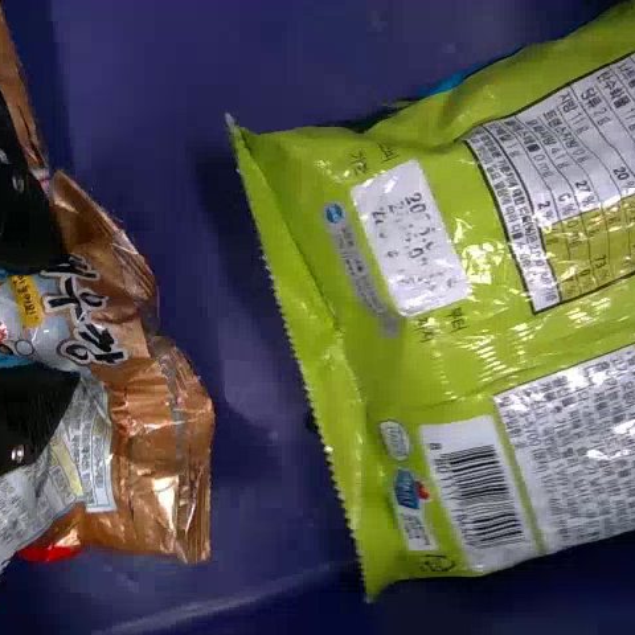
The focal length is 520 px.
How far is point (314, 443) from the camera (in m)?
0.198
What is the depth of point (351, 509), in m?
0.167
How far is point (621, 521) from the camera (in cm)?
14.9
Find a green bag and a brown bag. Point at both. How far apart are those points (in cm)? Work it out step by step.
Green bag: pixel (398, 384), depth ~ 15.6 cm
Brown bag: pixel (163, 457), depth ~ 15.4 cm
Gap across the image ~ 7.3 cm
Depth gap = 15.6 - 15.4 = 0.2 cm
Straight-line distance = sqrt(gap across the image**2 + depth gap**2) = sqrt(7.3**2 + 0.2**2) = 7.3 cm
